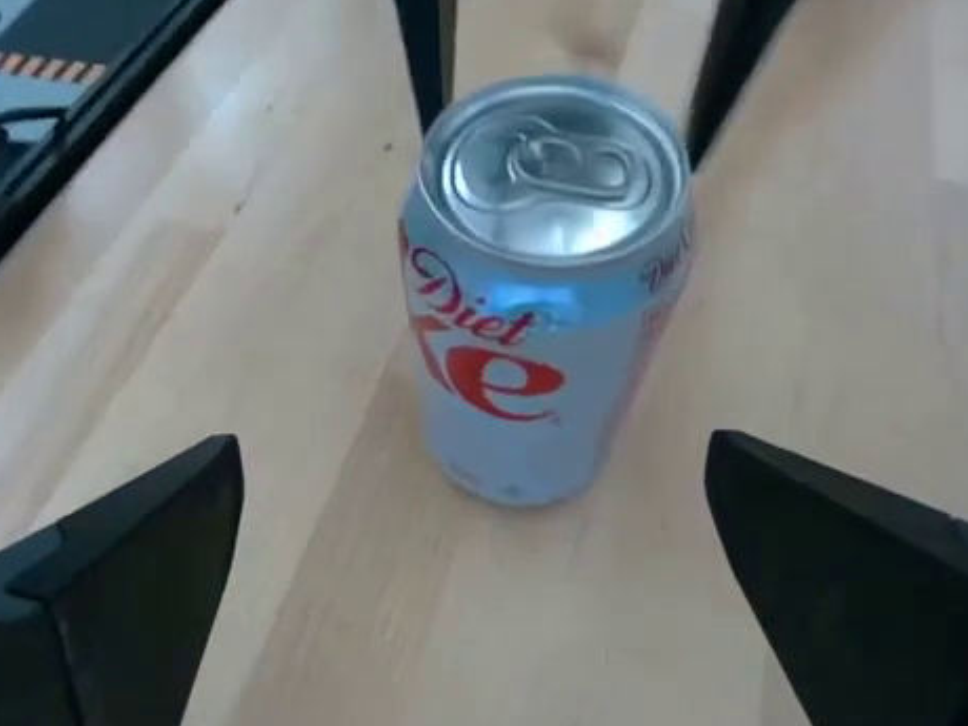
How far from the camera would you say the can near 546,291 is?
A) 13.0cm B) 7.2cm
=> A
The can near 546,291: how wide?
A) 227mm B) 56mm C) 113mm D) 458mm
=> B
